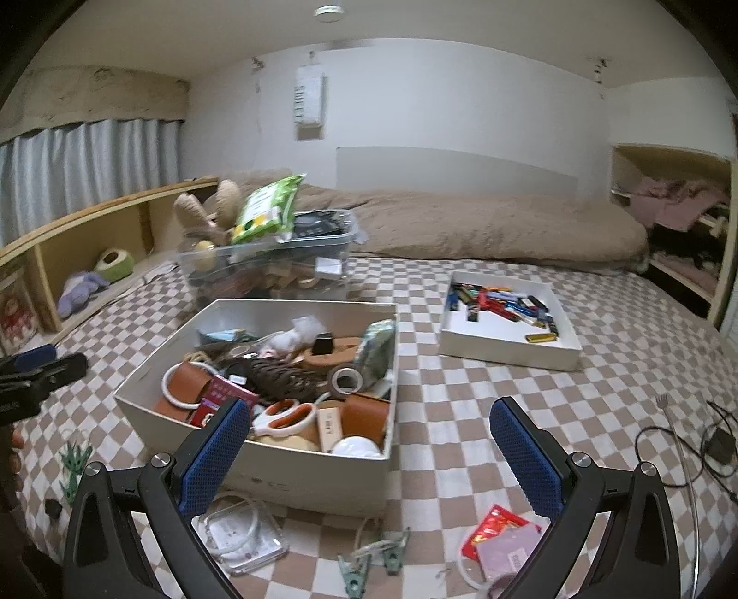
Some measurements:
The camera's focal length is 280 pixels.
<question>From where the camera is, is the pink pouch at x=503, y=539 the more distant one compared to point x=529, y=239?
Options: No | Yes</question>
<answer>No</answer>
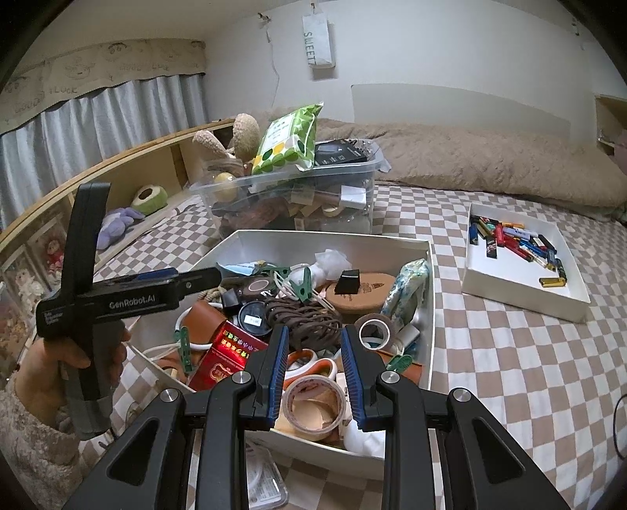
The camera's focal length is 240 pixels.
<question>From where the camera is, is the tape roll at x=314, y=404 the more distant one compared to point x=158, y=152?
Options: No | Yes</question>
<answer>No</answer>
